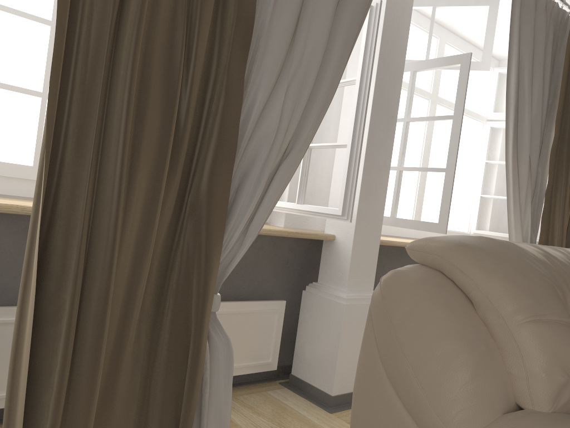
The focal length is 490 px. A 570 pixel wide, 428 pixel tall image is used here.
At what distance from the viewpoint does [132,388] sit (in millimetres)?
1324

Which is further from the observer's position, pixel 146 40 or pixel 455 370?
pixel 146 40

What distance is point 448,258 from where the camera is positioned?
4.18 ft

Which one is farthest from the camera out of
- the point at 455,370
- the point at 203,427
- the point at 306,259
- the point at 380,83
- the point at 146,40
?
the point at 306,259

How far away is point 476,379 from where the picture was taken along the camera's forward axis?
1.09m

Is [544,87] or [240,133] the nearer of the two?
[240,133]

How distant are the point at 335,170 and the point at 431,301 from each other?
1.36 meters

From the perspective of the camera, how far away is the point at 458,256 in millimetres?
1261

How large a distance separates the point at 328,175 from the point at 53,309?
182 centimetres

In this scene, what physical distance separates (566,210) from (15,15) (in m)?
2.74

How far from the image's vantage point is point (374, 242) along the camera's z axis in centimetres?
246

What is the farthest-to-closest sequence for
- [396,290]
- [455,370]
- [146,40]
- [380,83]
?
1. [380,83]
2. [396,290]
3. [146,40]
4. [455,370]

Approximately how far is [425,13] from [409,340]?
2726mm

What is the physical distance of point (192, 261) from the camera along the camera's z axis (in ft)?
4.48

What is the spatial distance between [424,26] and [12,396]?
316 centimetres

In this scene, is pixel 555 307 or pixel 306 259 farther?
pixel 306 259

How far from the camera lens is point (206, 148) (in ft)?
4.41

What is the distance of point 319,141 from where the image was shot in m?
2.66

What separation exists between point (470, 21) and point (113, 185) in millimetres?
2975

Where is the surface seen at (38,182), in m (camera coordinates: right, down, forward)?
(-0.55, -0.07, 1.11)

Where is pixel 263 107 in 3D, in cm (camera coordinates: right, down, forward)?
(-7, -33, 153)

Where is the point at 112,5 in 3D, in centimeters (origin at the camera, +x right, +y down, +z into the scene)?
(-39, -47, 112)

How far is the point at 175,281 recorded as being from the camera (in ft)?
4.47
